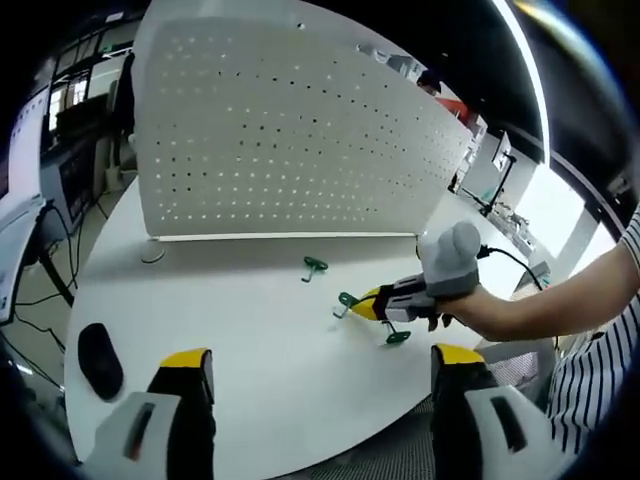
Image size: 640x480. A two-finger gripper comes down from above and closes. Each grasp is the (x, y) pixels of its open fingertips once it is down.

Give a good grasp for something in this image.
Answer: [[294, 256], [335, 275]]

